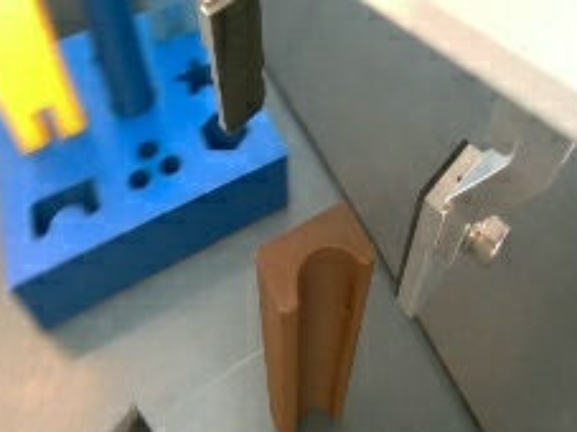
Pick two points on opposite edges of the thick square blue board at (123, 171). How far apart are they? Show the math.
Real size ≈ 22.0 cm
Edge pixels: (61, 50), (171, 263)
Size in the image = √((171 − 61)² + (263 − 50)²) = 240 px
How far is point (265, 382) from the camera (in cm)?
30.7
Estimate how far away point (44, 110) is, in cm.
34.2
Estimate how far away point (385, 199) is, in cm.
35.3
